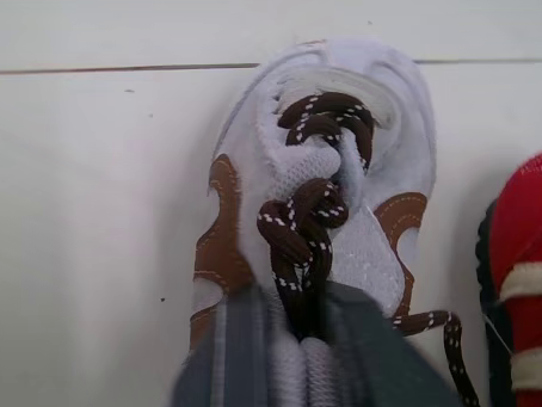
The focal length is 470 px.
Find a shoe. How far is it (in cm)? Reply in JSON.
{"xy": [322, 171], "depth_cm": 9.5}
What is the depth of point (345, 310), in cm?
7.9
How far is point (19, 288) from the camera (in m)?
0.13
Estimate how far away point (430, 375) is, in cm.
6.6
